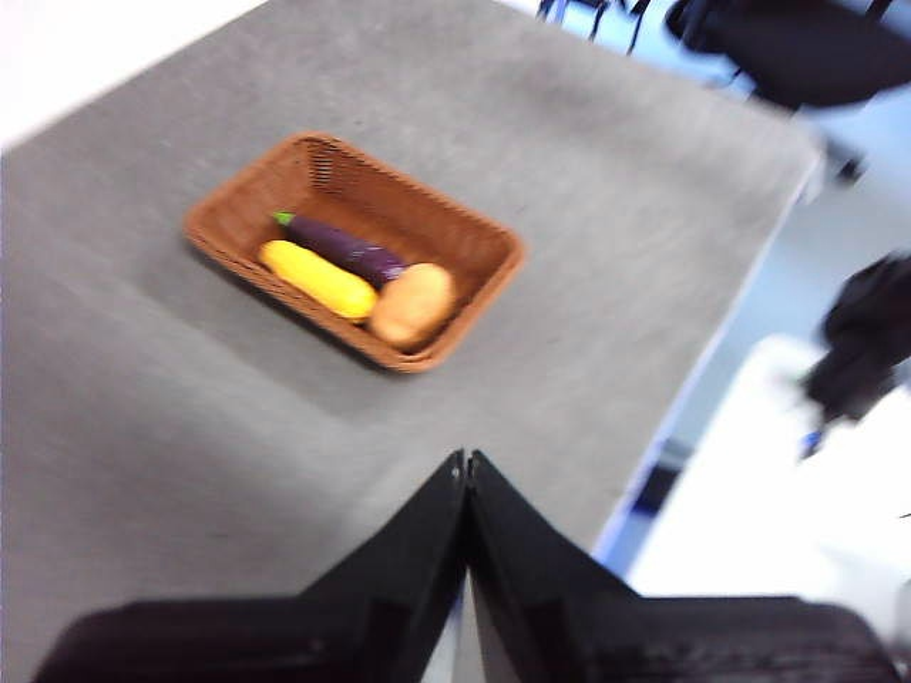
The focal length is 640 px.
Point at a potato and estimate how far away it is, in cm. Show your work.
Position in the image: (414, 306)
Edge pixels: (388, 283), (437, 326)
Span in pixels = √((437 − 388)² + (326 − 283)²) = 65 px
Real span ≈ 6.0 cm
Distance = focal length × real span / span in pixels = 640 × 6.0 / 65 = 59.1 cm
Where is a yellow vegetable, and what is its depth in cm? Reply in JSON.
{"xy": [318, 279], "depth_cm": 60.1}
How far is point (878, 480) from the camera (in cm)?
57.3
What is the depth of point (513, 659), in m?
0.081
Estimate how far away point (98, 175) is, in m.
0.743
